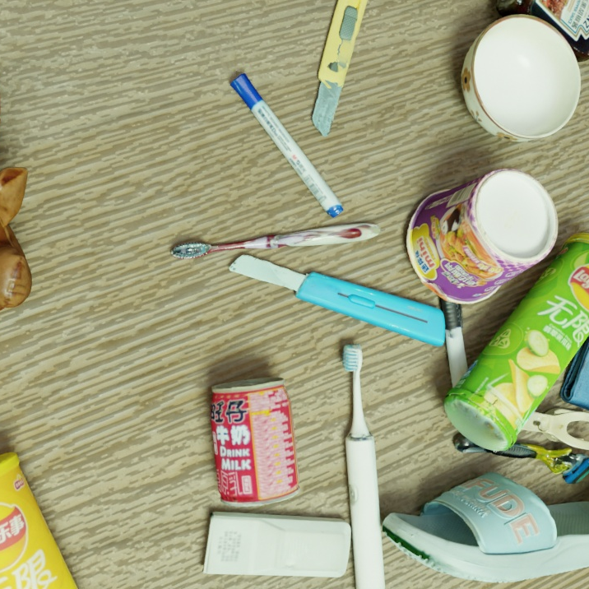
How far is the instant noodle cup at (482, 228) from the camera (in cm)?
66.4
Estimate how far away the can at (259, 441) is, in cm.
61.5
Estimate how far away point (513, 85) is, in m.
0.676
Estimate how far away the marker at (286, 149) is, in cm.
66.1
